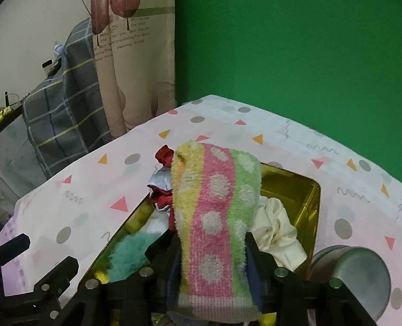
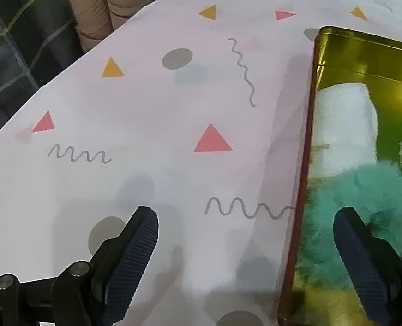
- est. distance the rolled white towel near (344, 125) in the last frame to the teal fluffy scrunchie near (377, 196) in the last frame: 59 mm
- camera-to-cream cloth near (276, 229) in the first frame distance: 132 mm
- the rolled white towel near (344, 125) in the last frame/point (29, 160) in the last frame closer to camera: the rolled white towel near (344, 125) in the last frame
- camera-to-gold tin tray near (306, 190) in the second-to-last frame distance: 199 mm
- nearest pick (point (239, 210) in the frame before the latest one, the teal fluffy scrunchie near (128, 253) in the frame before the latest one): point (239, 210) in the frame before the latest one
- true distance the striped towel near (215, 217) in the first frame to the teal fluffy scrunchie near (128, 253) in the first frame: 105 mm
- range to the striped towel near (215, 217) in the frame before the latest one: 102 mm
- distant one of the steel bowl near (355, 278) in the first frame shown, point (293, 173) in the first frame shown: point (293, 173) in the first frame shown
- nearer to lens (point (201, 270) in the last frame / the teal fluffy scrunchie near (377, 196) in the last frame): the teal fluffy scrunchie near (377, 196) in the last frame
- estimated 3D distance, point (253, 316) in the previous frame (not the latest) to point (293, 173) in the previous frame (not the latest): 172 mm
